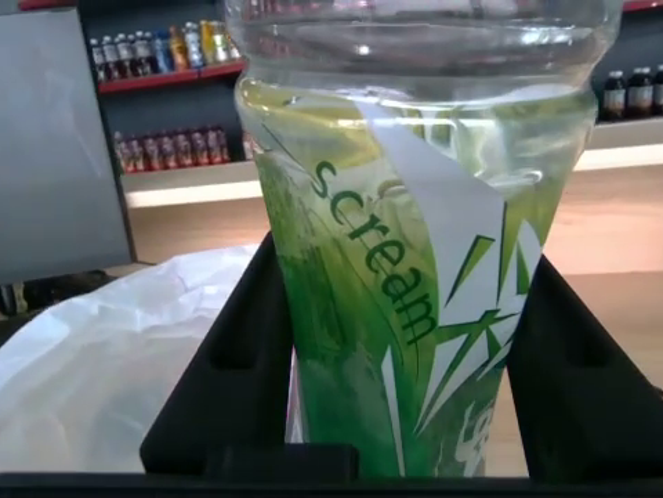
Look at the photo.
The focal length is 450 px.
point 154,143 minus point 46,274 depth (cm) = 124.0
more remote of point 206,231 and point 11,224 = point 206,231
more distant: point 195,278 or point 647,170 = point 647,170
